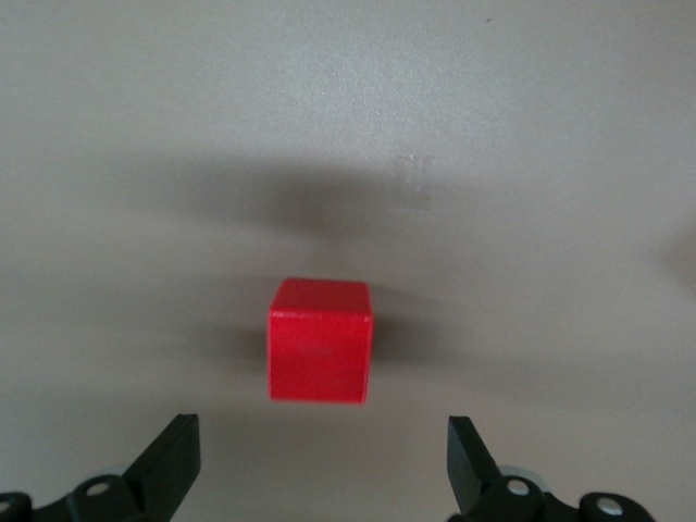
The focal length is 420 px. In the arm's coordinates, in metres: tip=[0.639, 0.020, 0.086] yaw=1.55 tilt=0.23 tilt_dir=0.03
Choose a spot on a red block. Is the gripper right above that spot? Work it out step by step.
Red block: pixel (320, 320)
Going straight down, the gripper lands at: (329, 360)
Error right in the picture ≈ -0.003 m
Error up in the picture ≈ 0.022 m
Picture right, in the arm's axes = (cos(yaw), sin(yaw)) = (cos(1.55), sin(1.55)) = (0.021, 1.000)
Picture up, in the arm's axes = (-sin(yaw), cos(yaw)) = (-1.000, 0.021)
Move = error right × picture right + error up × picture up = -0.003 × (0.021, 1.000) + 0.022 × (-1.000, 0.021) = (-0.022, -0.003) m
Target = tip + move = (0.639, 0.020) + (-0.022, -0.003) = (0.617, 0.017) m
Distance to move = √((-0.022)² + (-0.003)²) = 0.022 m
Lined up (within 0.02 m)? 0.022 ≥ 0.02, so no
